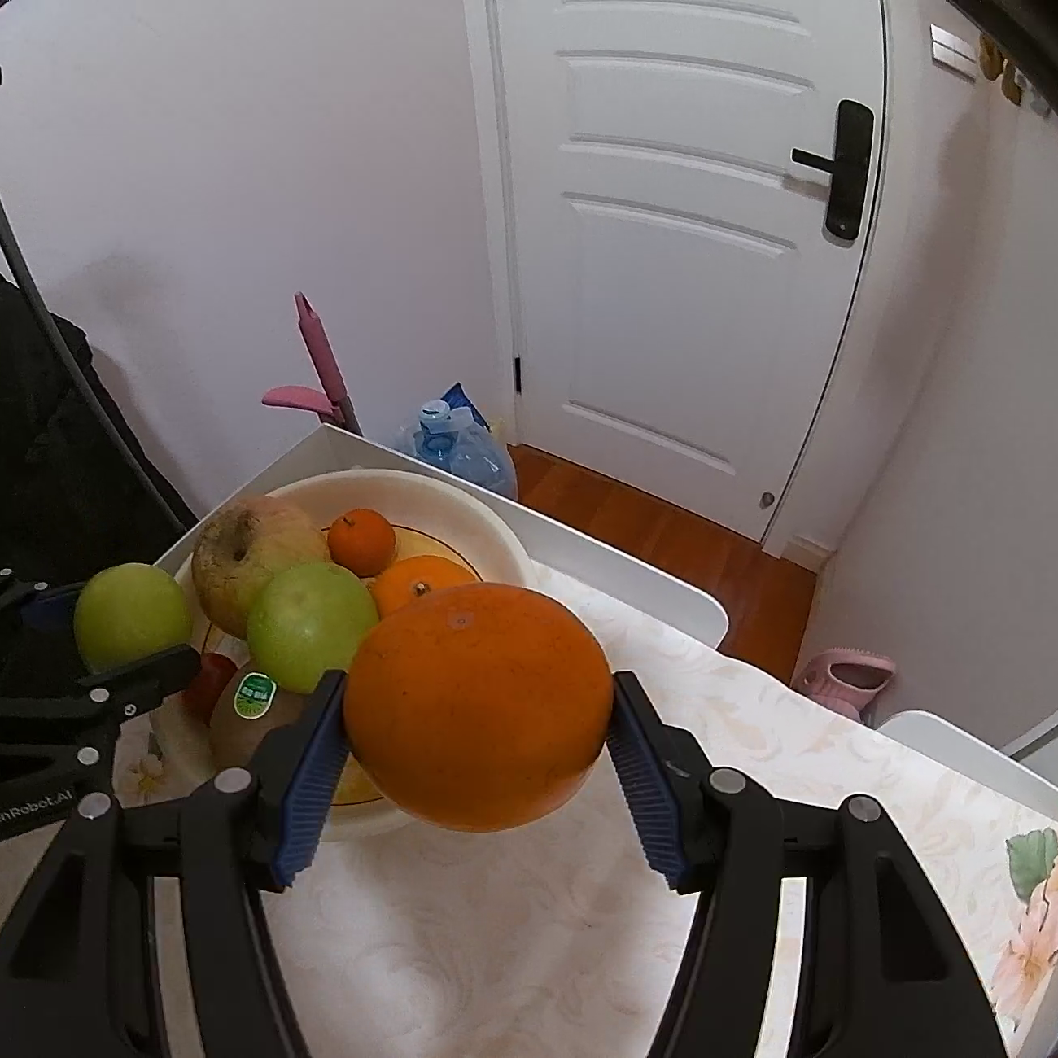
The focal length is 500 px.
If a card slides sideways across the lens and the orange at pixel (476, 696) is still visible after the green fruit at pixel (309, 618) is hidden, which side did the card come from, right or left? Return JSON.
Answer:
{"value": "left"}
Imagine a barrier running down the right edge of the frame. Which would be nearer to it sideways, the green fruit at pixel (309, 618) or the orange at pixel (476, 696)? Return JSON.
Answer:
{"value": "the orange"}
